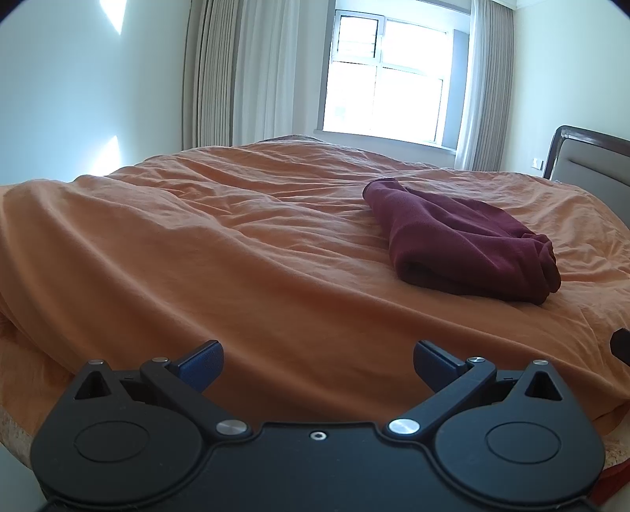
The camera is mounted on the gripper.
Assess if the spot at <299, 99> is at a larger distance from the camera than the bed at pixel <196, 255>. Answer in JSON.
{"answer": true}

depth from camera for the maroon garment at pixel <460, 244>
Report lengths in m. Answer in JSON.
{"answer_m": 0.24}

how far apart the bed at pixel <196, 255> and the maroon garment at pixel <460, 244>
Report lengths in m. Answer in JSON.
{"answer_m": 0.22}

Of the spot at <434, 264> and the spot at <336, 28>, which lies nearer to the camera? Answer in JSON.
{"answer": "spot at <434, 264>"}

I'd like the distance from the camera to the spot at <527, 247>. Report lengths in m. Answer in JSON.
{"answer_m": 0.25}

